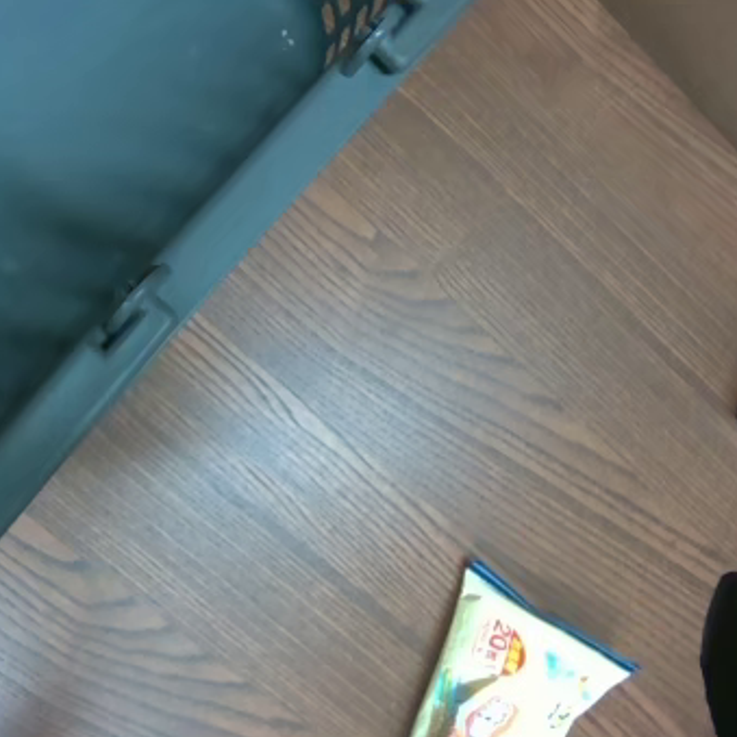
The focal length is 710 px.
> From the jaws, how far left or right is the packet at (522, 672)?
right 0.14 metres
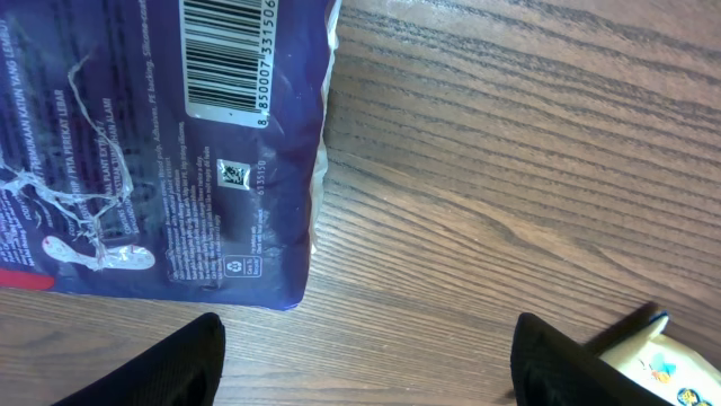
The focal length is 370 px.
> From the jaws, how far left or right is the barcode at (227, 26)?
left 0.03 metres
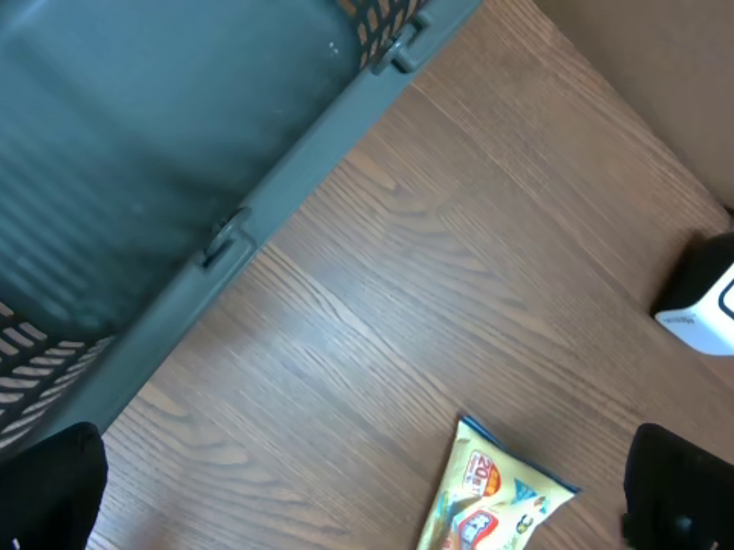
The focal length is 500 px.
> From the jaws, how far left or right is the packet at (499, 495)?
right 0.14 metres
